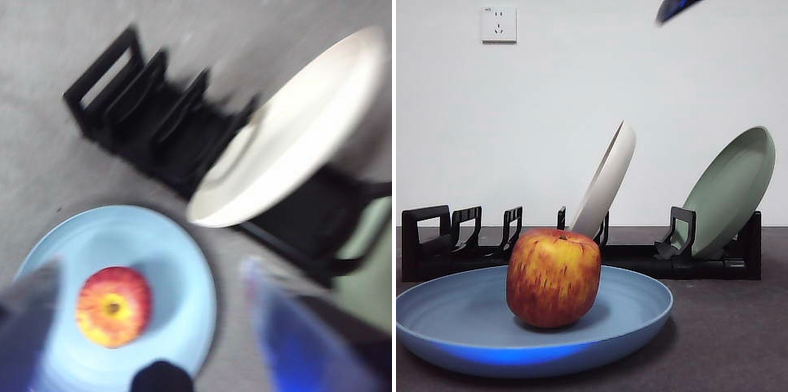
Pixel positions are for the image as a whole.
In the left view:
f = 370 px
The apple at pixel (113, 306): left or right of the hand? Pretty sure it's left.
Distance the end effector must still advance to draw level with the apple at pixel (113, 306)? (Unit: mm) 140 millimetres.
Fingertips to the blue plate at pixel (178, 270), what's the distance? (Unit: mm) Something like 250 millimetres.
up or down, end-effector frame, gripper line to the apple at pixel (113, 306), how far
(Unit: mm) Should be 128 millimetres down.
